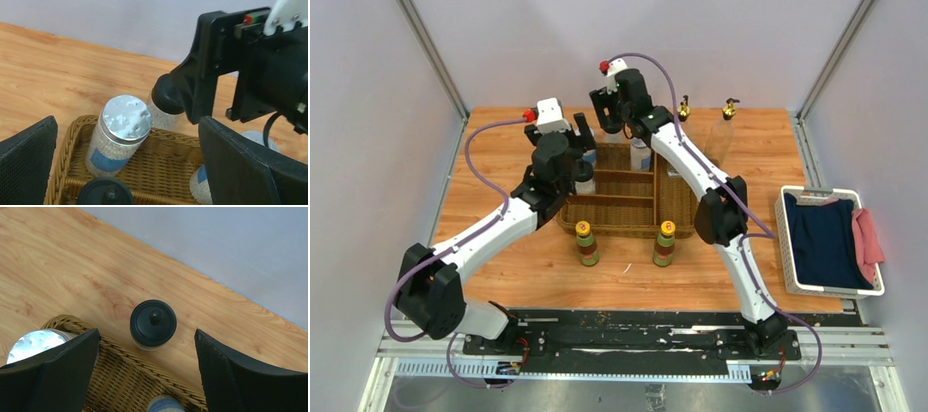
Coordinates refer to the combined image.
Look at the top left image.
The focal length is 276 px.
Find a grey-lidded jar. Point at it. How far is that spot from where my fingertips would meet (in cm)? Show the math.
Where the fingertips would meet: pixel (129, 119), depth ≈ 14.9 cm
Grey-lidded jar: pixel (127, 118), depth ≈ 30.0 cm
Ahead = object depth − fingertip depth = 30.0 − 14.9 = 15.1 cm
Right of the fingertips ≈ -0.4 cm
Down from the fingertips ≈ 1.7 cm
Total distance = √(ahead² + right² + down²) = √(15.1² + (-0.4)² + 1.7²) = 15.2 cm
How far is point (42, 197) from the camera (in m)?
0.121
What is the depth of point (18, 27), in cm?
56.5
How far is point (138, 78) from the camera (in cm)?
55.4
